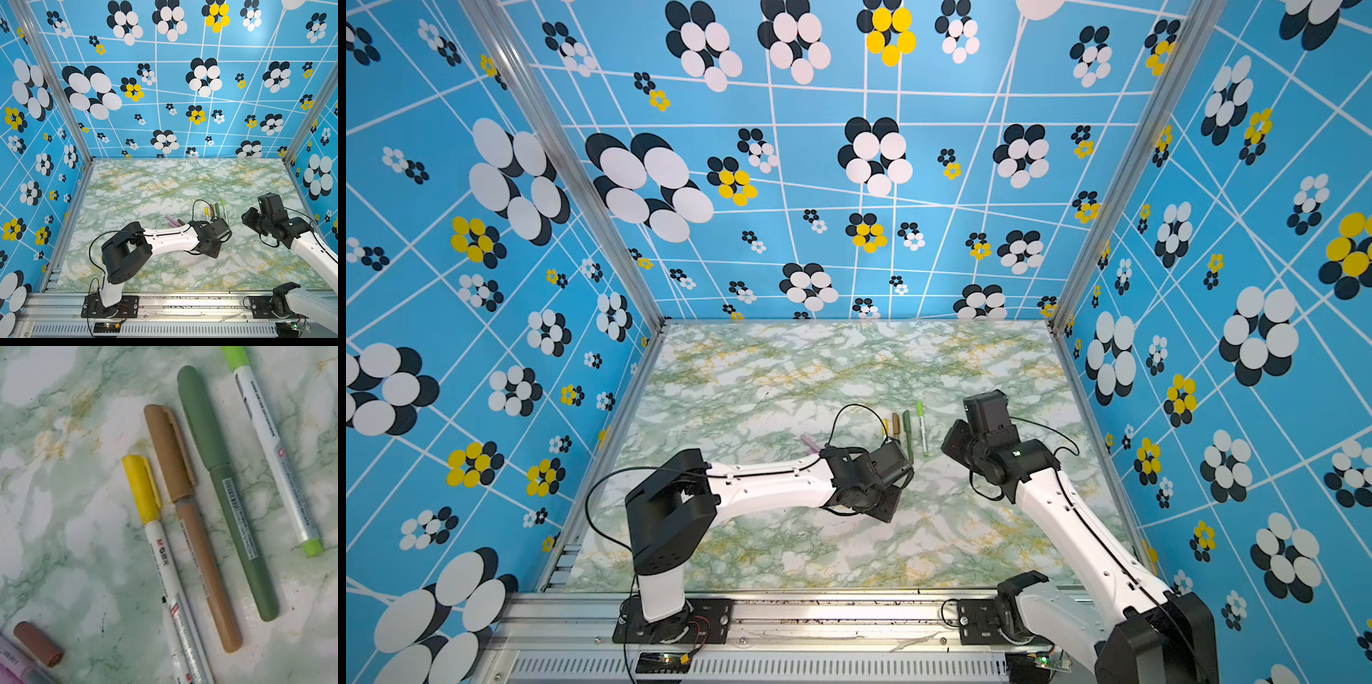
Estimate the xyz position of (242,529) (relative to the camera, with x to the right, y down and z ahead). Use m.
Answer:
(0.040, 0.007, 0.242)

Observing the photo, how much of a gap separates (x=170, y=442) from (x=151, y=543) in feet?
0.187

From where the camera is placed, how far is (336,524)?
0.217 metres

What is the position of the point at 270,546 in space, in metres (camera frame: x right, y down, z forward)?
(0.055, 0.015, 0.241)

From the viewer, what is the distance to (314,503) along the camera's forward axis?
0.224 m

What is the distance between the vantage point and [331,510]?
0.218 metres

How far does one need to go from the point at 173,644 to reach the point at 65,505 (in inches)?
4.79

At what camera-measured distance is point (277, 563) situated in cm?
23.9

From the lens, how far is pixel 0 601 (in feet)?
1.297

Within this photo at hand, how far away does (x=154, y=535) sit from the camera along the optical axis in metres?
0.284

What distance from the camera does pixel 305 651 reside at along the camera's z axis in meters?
0.231

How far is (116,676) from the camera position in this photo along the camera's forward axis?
1.045 ft

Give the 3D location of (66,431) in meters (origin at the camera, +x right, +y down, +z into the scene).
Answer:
(-0.065, -0.056, 0.345)

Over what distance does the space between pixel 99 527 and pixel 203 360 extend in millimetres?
125

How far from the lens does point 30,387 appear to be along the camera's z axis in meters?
0.369
